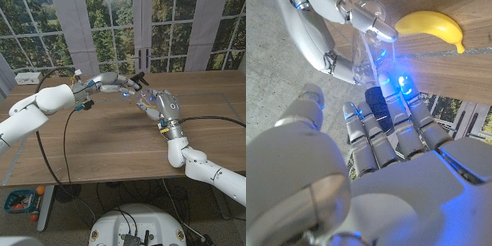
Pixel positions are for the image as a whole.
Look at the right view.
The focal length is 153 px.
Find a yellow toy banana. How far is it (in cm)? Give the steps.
Location: (431, 27)
Edges: (403, 17), (462, 37)
Apparent size = sqrt((462 - 403)**2 + (37 - 17)**2) = 62 px
True size ~ 13.0 cm
Depth = focal length * true size / apparent size = 153 * 13.0 / 62 = 32.1 cm
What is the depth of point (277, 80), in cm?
70.6
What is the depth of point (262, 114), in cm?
70.4
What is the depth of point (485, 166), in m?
0.06
